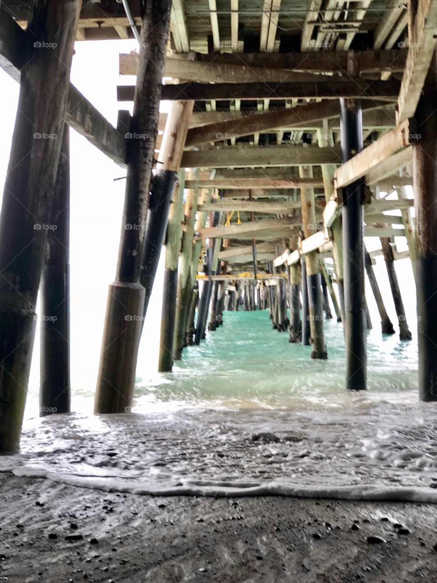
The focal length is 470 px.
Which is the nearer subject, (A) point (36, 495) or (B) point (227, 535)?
(B) point (227, 535)

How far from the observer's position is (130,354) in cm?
406

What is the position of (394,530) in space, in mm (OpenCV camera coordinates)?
(601, 815, 1613)

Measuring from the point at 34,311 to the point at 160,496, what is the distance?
1262mm

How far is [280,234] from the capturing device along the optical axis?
1227 centimetres

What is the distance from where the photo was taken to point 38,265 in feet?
8.79

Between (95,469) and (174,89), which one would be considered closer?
(95,469)

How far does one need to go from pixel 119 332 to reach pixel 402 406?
2.60 m

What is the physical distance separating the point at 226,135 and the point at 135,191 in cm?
242

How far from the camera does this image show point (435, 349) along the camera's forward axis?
452 cm

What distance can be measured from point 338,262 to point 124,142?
16.5 feet

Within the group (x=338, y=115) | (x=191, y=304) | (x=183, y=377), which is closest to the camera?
(x=338, y=115)

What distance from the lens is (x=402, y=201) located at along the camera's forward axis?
9594 millimetres

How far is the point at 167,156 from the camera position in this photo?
6.00m

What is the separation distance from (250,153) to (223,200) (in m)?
3.05

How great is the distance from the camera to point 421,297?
4613 mm

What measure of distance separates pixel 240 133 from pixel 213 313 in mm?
15031

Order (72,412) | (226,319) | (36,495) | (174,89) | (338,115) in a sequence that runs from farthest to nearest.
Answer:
(226,319) > (338,115) > (174,89) > (72,412) > (36,495)

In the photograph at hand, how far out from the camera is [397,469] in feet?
7.48

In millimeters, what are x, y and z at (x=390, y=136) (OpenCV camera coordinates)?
(1730, -1560, 4770)

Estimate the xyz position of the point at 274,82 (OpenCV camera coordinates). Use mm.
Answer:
(626, -2347, 5316)

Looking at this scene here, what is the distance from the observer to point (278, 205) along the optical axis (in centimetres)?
1003

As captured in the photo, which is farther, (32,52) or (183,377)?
(183,377)
